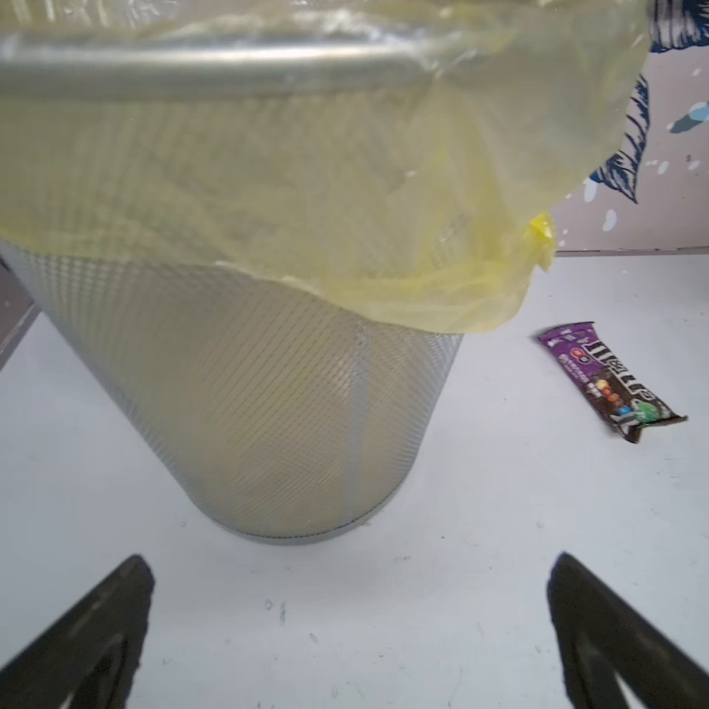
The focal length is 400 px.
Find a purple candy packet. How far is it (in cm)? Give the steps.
Location: (622, 400)
Edges: (587, 399), (622, 364)
Span in pixels = √((622 − 587)² + (399 − 364)²) = 49 px
Actual span ≈ 4.3 cm
Depth = focal length × actual span ÷ span in pixels = 400 × 4.3 ÷ 49 = 35.1 cm
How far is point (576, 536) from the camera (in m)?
0.289
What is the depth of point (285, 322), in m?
0.120
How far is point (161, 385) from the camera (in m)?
0.147
